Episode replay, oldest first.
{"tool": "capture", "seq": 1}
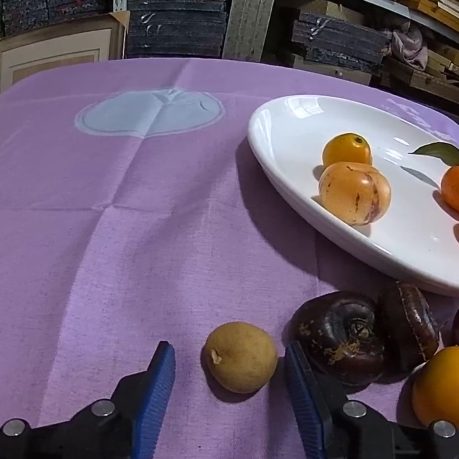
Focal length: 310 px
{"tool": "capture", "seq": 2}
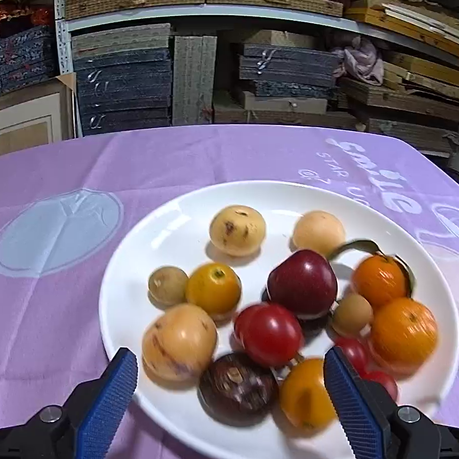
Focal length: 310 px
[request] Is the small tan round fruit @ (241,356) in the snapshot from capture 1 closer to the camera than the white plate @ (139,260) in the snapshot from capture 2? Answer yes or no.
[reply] Yes.
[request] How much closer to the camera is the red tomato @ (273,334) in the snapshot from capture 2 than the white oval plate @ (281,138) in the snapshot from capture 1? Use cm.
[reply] 8.3cm.
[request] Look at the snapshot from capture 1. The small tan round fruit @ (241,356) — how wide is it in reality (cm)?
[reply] 2.8cm.
